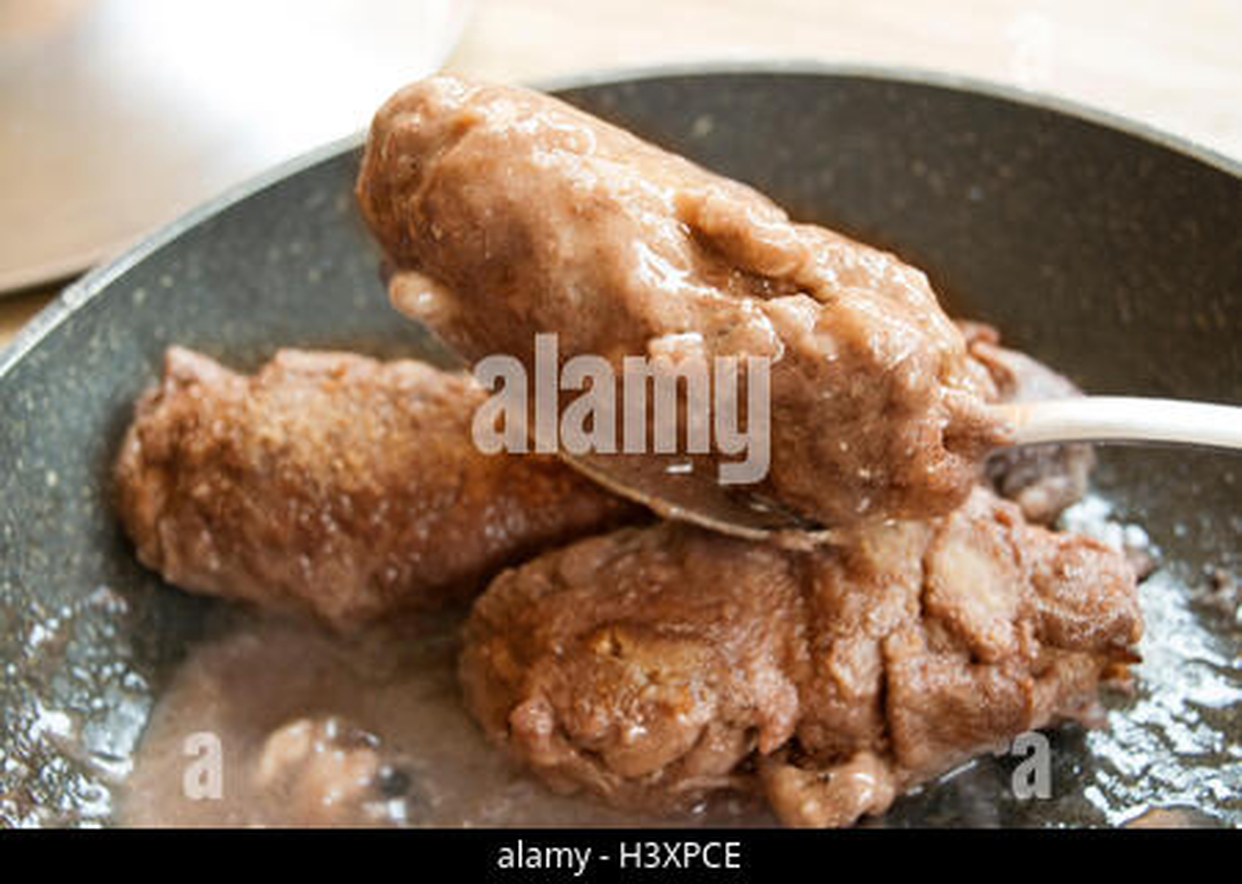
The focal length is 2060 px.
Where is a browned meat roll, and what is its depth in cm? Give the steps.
Location: (793, 656)
Edge pixels: (467, 689), (1141, 628)
Size in pixels = √((1141 - 467)² + (689 - 628)²) = 677 px
Actual size ≈ 10.0 cm
Depth = focal length × actual size / size in pixels = 2060 × 10.0 / 677 = 30.4 cm
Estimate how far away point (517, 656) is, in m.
0.31
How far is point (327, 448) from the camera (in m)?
0.33
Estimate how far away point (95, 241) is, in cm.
39.9
